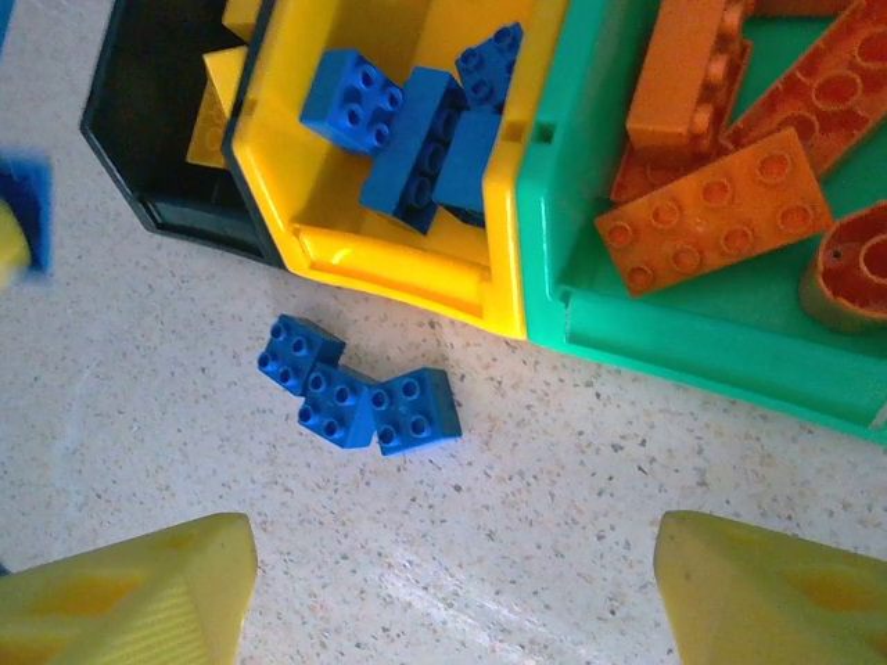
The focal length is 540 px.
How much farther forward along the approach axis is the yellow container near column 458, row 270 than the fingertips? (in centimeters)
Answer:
11.9
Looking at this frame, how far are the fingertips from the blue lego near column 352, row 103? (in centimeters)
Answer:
17.8
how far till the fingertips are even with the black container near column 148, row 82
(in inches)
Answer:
9.6
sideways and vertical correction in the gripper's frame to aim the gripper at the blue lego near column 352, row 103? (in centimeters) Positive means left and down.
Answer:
(+3.9, -6.1)
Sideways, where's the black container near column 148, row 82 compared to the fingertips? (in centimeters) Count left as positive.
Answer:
+15.9
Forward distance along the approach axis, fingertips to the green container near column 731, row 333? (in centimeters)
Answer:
7.2
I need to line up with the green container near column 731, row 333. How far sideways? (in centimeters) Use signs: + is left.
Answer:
-8.0
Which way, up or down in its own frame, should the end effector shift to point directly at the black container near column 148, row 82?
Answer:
up
